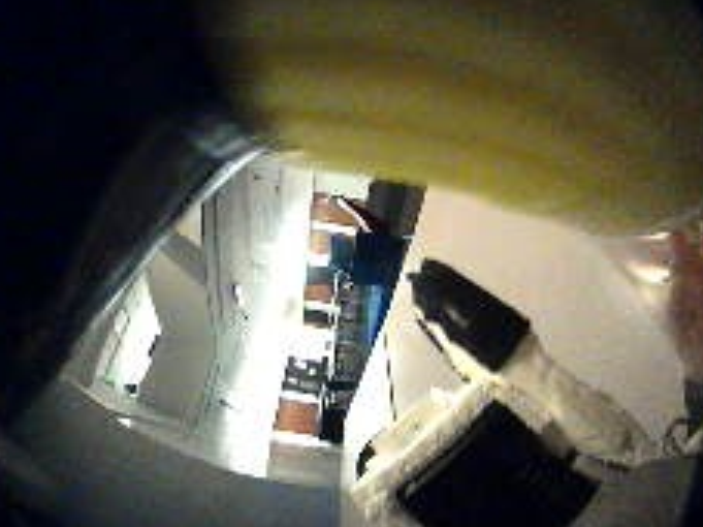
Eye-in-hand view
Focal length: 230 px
Who's closer to the camera, the spot at pixel (x=249, y=249) or the spot at pixel (x=462, y=218)?

spot at pixel (x=462, y=218)

At what distance from the camera does the spot at pixel (x=376, y=305) appear? In m, please.

2.09

Now find how far the spot at pixel (x=301, y=358) is from the spot at pixel (x=407, y=333). In m, please.

5.95

What's the distance to the spot at pixel (x=301, y=358) from the camera position? In m, please.

5.85

